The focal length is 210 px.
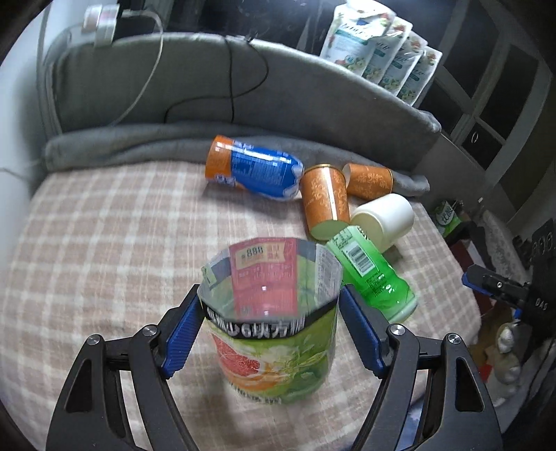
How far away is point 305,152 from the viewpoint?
345mm

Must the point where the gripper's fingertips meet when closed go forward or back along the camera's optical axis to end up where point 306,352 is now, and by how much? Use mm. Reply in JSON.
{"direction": "back", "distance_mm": 43}

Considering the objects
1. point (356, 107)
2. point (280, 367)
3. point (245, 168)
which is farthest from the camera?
point (356, 107)

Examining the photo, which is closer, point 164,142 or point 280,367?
point 280,367

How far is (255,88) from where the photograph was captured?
0.899ft

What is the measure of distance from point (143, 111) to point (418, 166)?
2.096 ft

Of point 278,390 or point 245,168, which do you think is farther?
point 245,168

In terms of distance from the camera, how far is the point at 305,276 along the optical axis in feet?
0.337

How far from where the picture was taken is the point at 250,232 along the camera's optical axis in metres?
0.257

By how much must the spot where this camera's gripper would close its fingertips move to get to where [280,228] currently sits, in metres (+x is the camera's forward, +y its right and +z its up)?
(0.146, 0.009, 0.038)

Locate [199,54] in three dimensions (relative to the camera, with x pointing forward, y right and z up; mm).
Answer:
(211, -104, 247)

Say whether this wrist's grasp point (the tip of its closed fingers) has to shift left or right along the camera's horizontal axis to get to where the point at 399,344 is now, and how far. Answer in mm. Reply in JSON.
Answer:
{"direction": "right", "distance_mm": 47}

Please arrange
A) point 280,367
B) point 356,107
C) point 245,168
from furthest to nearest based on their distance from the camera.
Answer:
point 356,107, point 245,168, point 280,367

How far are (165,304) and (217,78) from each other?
302 millimetres

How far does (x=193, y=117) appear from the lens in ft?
0.950

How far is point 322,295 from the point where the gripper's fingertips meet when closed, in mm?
44

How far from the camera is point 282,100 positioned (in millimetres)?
299

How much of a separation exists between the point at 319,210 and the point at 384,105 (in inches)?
10.97

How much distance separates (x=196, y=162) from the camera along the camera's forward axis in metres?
0.308

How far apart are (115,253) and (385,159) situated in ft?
1.755

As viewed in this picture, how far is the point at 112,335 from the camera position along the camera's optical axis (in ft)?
0.433

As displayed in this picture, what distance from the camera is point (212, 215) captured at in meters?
0.257

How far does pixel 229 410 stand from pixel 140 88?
1.349ft

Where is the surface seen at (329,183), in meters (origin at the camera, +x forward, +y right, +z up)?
(0.262, 0.071, 0.060)

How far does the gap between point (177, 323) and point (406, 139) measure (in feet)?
1.735

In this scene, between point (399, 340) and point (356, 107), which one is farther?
point (356, 107)

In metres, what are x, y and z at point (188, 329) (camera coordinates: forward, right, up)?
(0.084, -0.039, -0.045)
